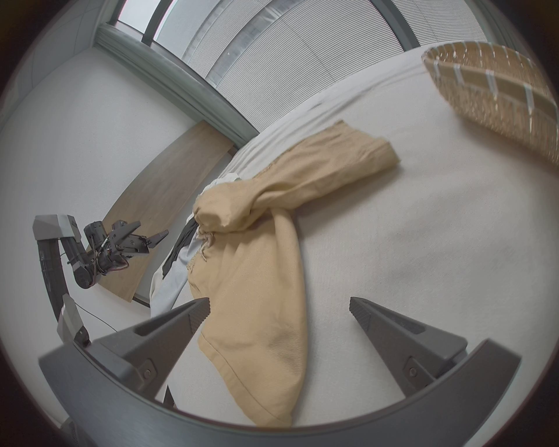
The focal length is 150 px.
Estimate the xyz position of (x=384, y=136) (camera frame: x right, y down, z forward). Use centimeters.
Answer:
(14.3, -11.9, 16.0)

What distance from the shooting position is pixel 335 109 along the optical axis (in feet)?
1.084

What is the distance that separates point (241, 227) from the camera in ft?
0.760

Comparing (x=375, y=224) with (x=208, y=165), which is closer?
(x=375, y=224)

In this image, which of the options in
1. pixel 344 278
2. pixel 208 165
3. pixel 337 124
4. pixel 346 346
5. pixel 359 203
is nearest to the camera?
pixel 346 346

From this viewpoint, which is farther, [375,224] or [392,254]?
[375,224]

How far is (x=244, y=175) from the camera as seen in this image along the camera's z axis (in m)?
0.558

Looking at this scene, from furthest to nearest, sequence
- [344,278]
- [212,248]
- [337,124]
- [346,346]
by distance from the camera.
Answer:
[212,248]
[337,124]
[344,278]
[346,346]

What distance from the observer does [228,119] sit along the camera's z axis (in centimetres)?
109.2

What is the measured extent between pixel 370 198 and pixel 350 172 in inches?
1.27

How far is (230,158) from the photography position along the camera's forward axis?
1.354 m

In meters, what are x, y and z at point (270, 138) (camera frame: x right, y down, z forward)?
(-0.042, -0.401, 0.651)

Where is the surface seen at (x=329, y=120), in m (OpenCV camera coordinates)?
(0.124, -0.252, 0.313)

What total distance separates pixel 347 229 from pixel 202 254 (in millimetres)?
335

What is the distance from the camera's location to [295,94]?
906mm

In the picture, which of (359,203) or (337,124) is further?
(337,124)

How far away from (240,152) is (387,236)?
125.0cm

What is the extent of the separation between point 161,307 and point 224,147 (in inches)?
51.57

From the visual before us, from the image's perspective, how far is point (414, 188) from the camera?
101mm

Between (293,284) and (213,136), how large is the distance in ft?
4.864

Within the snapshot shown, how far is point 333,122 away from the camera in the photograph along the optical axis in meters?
0.294

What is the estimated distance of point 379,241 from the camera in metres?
0.105
